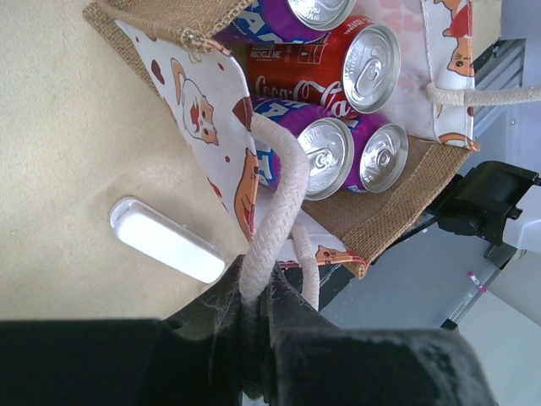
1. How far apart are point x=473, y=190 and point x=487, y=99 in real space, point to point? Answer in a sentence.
Going straight from point x=473, y=190 to point x=487, y=99 covers 196 mm.
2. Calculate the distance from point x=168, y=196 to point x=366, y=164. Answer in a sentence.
The distance of point x=168, y=196 from point x=366, y=164 is about 169 mm.
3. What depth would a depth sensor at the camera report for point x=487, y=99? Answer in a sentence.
Along the camera's viewing axis, point x=487, y=99 is 204 mm out.
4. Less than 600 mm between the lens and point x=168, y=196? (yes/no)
yes
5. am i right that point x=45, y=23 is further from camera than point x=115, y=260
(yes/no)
no
